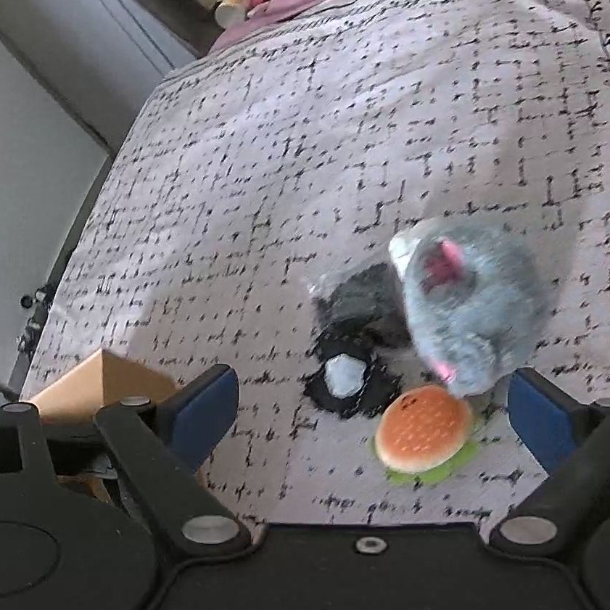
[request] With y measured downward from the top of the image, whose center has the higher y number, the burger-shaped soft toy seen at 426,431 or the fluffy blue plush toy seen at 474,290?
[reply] the burger-shaped soft toy
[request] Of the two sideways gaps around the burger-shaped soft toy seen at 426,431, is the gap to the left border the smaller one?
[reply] no
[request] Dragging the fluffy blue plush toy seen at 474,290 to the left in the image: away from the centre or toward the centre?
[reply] toward the centre
